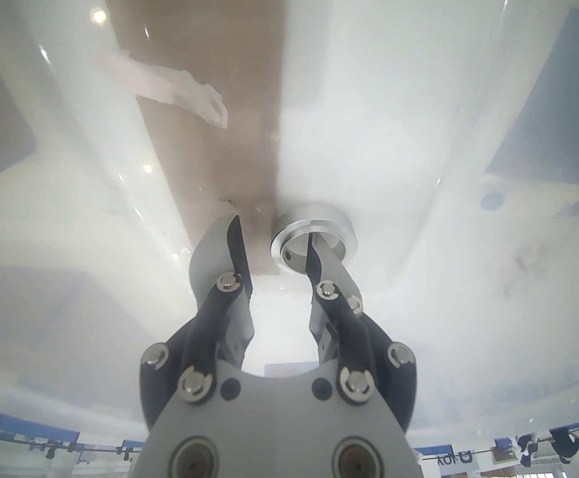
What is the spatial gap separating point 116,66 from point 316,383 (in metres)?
0.14

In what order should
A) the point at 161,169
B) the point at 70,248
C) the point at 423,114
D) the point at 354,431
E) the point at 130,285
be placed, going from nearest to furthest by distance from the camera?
the point at 354,431, the point at 423,114, the point at 161,169, the point at 70,248, the point at 130,285

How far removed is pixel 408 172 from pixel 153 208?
5.74 inches

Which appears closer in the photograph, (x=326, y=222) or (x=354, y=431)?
(x=354, y=431)

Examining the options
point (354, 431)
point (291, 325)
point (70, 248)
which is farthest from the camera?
point (291, 325)

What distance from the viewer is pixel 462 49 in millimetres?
72

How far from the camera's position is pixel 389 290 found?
0.581ft

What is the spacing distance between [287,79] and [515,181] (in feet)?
0.41

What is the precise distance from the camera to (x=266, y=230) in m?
0.14

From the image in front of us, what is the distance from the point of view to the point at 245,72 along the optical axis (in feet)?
0.27

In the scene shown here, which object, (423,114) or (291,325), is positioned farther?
(291,325)

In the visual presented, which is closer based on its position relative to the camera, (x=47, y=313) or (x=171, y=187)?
(x=171, y=187)

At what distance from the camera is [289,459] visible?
4.5 cm

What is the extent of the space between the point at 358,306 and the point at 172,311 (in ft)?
0.64

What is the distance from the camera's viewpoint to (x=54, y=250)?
0.16 m

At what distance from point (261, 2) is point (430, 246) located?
155mm

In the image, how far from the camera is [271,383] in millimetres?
61

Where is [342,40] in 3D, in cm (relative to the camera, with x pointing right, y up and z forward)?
(2.2, 7.2, 7.4)

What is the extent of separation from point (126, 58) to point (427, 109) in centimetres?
12.5

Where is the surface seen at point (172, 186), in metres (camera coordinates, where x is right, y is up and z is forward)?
(-0.061, 0.029, 0.120)

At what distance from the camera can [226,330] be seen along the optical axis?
79 millimetres

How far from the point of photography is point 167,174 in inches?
4.54

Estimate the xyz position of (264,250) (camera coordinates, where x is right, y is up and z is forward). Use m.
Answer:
(-0.011, -0.008, 0.152)
